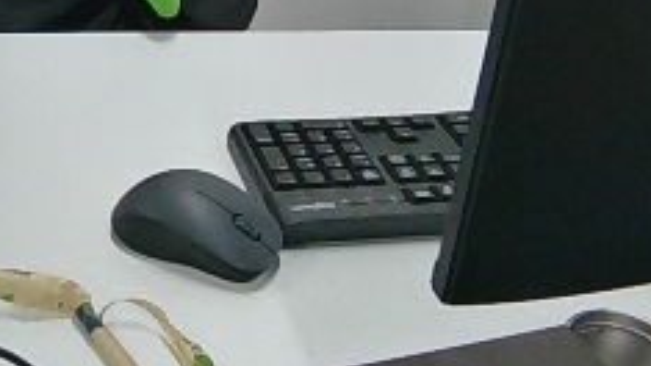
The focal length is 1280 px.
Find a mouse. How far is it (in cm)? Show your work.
Location: (186, 217)
Edges: (122, 197), (281, 245)
Apparent size = √((281 − 122)² + (245 − 197)²) = 166 px
Real size ≈ 10.1 cm
Depth = focal length × real size / apparent size = 1280 × 10.1 / 166 = 77.9 cm
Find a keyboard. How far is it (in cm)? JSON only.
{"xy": [342, 181], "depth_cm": 82.9}
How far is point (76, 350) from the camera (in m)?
0.691
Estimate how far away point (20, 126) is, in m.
0.924
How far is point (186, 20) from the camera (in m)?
1.280
